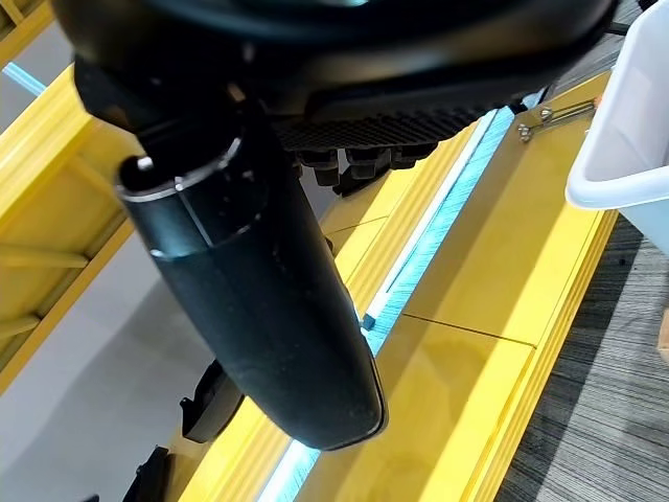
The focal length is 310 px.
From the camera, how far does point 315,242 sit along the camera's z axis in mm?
67

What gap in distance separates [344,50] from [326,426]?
81 mm

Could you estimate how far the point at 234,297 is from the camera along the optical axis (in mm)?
60

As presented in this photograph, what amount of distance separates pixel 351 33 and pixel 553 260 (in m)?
0.687

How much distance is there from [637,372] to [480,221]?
0.447 metres

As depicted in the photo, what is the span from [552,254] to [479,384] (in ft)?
0.943

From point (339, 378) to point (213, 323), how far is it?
31 mm

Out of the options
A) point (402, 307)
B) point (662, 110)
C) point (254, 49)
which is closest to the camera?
point (254, 49)

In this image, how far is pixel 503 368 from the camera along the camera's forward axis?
0.520 metres

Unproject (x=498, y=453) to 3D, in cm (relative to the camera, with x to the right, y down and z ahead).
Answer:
(23.8, 27.9, 45.0)

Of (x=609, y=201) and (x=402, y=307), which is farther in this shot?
(x=402, y=307)

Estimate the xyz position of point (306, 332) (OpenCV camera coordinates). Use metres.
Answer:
(-0.006, 0.015, 0.066)

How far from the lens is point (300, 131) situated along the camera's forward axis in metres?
0.065

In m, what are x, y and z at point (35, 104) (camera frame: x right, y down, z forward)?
(-0.297, -0.155, 0.310)

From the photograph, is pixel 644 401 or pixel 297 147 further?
pixel 644 401

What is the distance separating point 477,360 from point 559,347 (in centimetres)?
13.2

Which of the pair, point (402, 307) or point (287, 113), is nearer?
point (287, 113)

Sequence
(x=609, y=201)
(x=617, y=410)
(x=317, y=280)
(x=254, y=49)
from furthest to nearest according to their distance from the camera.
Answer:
(x=617, y=410) > (x=609, y=201) > (x=317, y=280) > (x=254, y=49)

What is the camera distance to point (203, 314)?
0.063m

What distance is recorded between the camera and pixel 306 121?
0.200ft

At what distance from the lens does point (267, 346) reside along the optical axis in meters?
0.065

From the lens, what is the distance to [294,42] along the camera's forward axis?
1.73 inches

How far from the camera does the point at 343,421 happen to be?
3.21 inches
